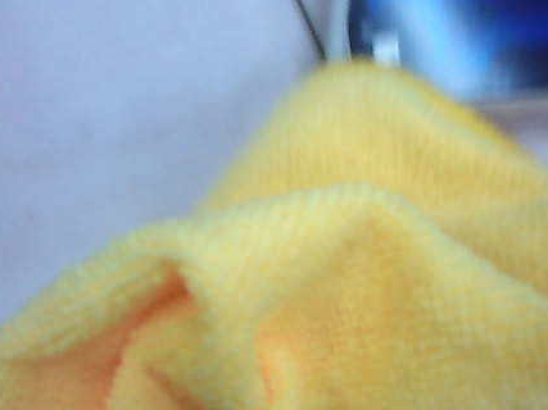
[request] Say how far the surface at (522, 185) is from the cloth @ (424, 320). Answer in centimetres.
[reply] 3.7 cm
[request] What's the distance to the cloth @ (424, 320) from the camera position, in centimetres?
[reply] 10.1 cm
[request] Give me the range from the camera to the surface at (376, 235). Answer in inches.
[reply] 4.0 in
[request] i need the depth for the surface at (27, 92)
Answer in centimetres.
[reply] 15.3 cm
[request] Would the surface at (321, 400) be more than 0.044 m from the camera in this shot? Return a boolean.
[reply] True
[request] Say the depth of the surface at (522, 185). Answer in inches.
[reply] 4.5 in
